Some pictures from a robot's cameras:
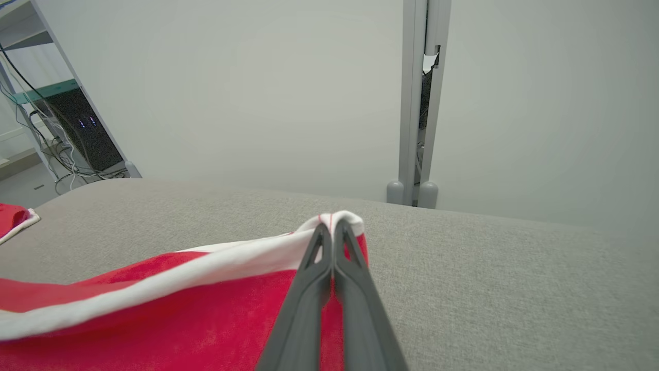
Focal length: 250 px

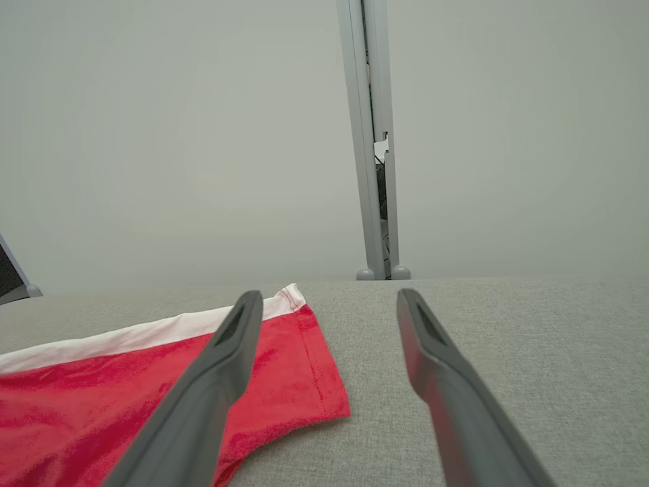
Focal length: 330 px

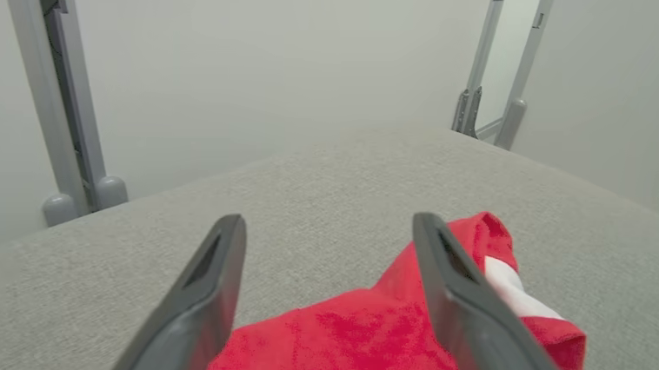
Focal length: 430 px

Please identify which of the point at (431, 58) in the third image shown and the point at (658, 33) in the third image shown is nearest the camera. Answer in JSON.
{"estimate": "point at (658, 33) in the third image shown"}
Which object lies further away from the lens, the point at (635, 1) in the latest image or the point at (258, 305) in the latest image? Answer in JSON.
{"estimate": "point at (635, 1) in the latest image"}
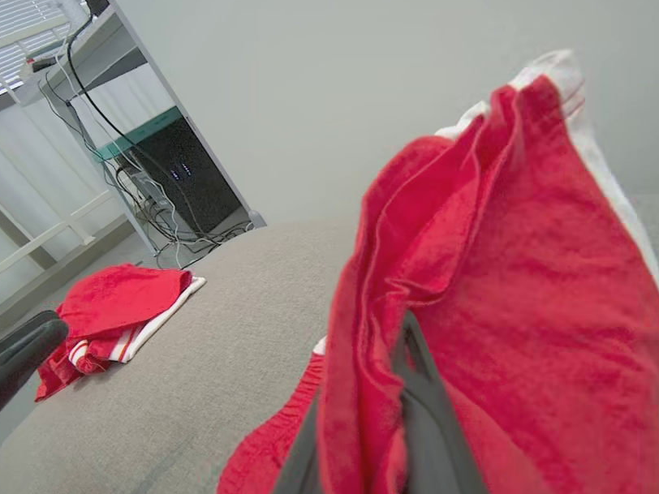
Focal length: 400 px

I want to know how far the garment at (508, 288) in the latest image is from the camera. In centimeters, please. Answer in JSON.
{"estimate_cm": 12.0}
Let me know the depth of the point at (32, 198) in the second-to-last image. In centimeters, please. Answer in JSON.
{"estimate_cm": 56.6}
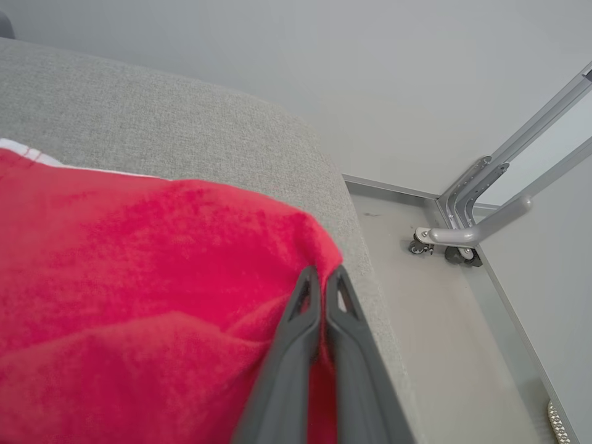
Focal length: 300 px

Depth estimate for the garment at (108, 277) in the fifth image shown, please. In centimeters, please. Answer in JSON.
{"estimate_cm": 12.0}
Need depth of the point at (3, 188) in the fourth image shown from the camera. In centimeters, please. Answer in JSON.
{"estimate_cm": 238.1}
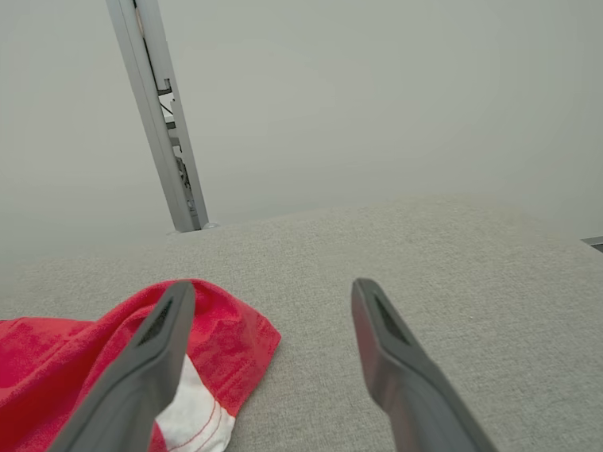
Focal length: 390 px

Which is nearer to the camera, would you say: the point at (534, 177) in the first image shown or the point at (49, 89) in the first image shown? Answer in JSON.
{"estimate": "point at (534, 177) in the first image shown"}
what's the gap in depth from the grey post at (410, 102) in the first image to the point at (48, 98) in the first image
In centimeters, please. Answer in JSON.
{"estimate_cm": 75.3}
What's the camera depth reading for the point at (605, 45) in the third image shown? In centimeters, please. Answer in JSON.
{"estimate_cm": 81.6}
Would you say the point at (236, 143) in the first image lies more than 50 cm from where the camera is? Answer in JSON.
{"estimate": true}
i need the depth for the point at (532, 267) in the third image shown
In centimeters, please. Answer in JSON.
{"estimate_cm": 34.0}
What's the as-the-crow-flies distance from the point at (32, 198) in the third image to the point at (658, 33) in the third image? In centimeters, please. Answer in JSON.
{"estimate_cm": 104.4}
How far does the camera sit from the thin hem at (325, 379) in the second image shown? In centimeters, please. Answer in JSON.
{"estimate_cm": 23.0}
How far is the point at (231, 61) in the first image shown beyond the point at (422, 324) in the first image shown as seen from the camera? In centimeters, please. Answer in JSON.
{"estimate_cm": 37.4}
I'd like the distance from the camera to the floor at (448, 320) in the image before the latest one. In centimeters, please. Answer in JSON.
{"estimate_cm": 64.8}
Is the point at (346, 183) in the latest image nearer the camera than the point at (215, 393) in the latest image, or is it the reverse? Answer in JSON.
{"estimate": "point at (215, 393) in the latest image"}
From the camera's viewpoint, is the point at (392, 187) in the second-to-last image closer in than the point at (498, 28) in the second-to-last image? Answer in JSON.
{"estimate": false}
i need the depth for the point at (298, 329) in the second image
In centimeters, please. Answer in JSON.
{"estimate_cm": 29.4}
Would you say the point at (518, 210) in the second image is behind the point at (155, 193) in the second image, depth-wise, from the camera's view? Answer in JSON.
{"estimate": false}
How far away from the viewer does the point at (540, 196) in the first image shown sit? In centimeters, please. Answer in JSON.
{"estimate_cm": 49.0}
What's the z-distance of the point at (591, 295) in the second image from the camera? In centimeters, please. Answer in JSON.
{"estimate_cm": 31.3}
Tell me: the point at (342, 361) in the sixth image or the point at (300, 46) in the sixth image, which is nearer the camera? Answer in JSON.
{"estimate": "point at (342, 361) in the sixth image"}
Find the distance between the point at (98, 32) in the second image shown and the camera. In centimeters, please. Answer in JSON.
{"estimate_cm": 61.7}
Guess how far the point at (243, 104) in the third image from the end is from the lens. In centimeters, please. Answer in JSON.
{"estimate_cm": 89.1}
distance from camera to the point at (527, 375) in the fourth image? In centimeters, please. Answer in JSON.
{"estimate_cm": 11.2}
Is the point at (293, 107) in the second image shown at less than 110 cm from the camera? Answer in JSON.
{"estimate": true}
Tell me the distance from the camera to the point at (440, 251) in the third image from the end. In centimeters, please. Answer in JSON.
{"estimate_cm": 10.2}
